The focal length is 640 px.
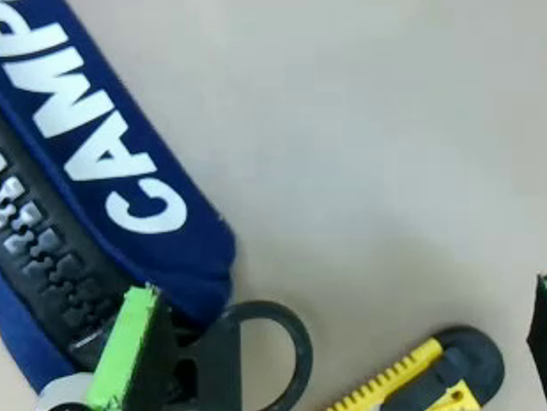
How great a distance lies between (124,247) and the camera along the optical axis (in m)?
0.196

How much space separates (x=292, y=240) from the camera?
0.814 feet

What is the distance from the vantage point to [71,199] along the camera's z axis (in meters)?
0.180

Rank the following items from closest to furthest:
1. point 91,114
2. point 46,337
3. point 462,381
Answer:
point 46,337 → point 91,114 → point 462,381

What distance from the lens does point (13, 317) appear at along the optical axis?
176mm

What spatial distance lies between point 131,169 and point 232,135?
0.166ft

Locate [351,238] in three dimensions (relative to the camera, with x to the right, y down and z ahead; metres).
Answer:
(0.030, 0.013, 0.249)

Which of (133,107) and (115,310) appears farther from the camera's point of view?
(133,107)

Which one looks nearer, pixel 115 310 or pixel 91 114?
pixel 115 310

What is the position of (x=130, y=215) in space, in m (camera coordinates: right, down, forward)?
(-0.045, 0.004, 0.202)

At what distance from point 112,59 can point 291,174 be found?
0.273 feet

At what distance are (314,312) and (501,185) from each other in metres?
0.092

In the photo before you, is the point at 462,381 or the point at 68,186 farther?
the point at 462,381

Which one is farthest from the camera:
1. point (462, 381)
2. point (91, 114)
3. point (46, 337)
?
point (462, 381)

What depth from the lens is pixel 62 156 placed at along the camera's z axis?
0.190 m

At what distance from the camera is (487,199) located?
25.2 centimetres

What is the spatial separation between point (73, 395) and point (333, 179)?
0.158 metres

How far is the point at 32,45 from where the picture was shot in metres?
0.195

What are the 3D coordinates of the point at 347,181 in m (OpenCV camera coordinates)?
(0.029, -0.009, 0.249)

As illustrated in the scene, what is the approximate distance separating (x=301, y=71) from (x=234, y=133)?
3.6 centimetres

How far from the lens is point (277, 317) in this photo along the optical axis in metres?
0.235

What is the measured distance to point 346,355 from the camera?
250 mm

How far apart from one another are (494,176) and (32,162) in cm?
17.6
